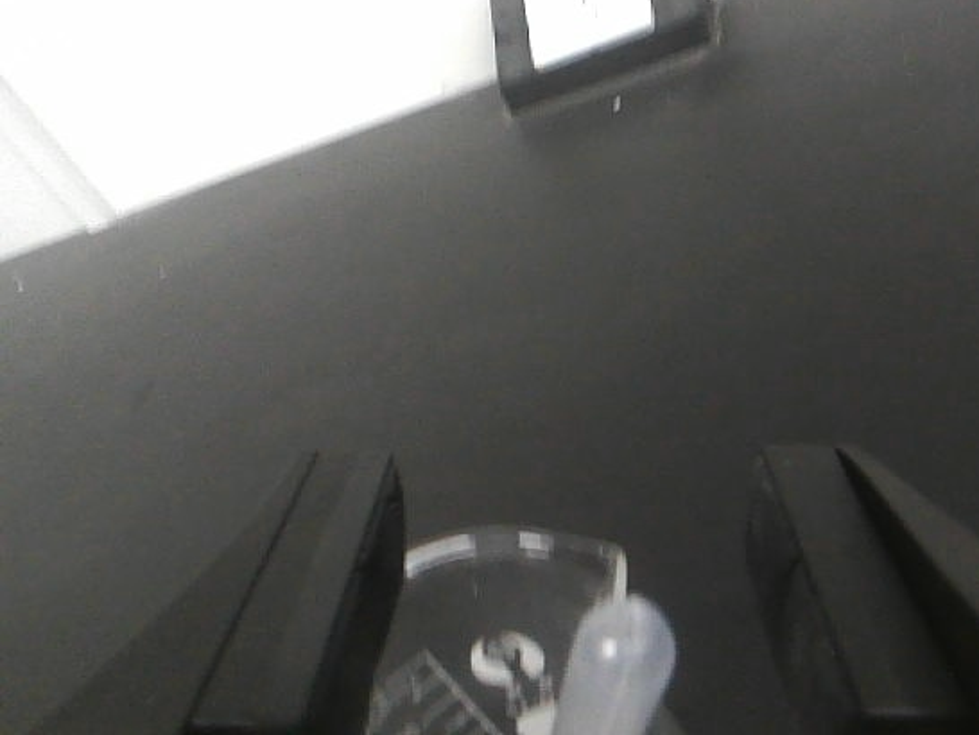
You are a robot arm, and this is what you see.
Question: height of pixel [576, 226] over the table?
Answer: around 0.0 centimeters

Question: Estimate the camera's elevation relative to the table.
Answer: around 21.3 centimeters

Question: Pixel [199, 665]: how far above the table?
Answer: around 16.3 centimeters

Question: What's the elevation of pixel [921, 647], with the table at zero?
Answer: around 13.7 centimeters

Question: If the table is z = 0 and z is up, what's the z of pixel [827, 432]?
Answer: around 0.0 centimeters

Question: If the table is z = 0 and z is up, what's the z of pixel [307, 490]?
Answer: around 15.5 centimeters

